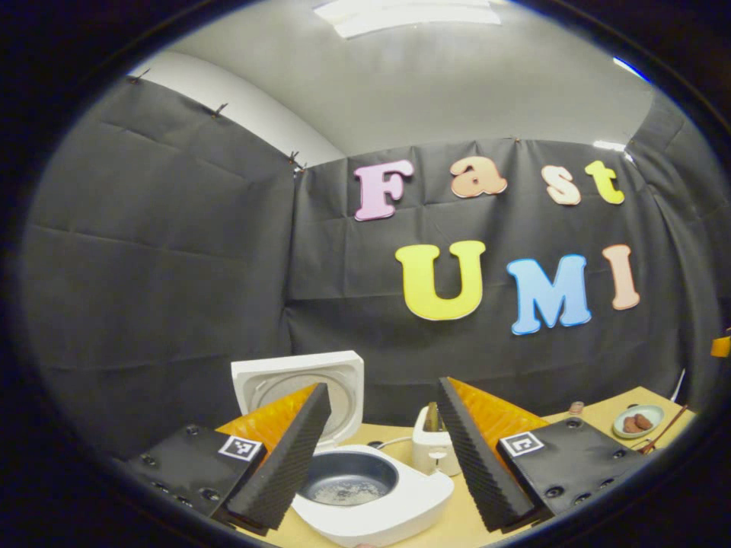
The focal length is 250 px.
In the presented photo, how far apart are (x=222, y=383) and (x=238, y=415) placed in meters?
0.171

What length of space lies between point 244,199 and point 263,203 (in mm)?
116

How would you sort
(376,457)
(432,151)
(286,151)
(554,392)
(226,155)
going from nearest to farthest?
1. (376,457)
2. (554,392)
3. (226,155)
4. (432,151)
5. (286,151)

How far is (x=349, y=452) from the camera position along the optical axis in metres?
0.403

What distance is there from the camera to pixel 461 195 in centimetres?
92.9

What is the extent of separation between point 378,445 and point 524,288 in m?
0.831

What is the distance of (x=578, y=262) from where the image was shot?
27.29 inches

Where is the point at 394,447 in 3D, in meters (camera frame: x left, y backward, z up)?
(-0.083, -0.601, -0.647)

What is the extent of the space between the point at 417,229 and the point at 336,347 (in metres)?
0.650

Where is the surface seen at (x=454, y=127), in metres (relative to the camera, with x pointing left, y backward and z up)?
(-0.957, -2.118, 1.871)

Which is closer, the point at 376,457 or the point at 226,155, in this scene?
the point at 376,457

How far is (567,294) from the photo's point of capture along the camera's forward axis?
69.6cm

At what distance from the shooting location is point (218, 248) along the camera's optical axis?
819 millimetres

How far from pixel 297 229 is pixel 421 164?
72.4cm

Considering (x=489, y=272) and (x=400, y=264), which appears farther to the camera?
(x=400, y=264)

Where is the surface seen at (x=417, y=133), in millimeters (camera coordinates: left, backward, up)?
(-579, -2381, 1889)

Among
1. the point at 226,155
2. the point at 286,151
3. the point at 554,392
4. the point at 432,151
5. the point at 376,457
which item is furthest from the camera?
the point at 286,151

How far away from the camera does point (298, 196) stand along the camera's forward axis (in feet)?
4.188

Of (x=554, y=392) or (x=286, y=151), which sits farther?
(x=286, y=151)

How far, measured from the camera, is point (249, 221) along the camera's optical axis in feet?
3.198

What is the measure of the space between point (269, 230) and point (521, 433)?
1184 millimetres

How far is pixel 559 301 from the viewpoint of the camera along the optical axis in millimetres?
707

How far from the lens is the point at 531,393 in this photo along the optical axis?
0.663 metres
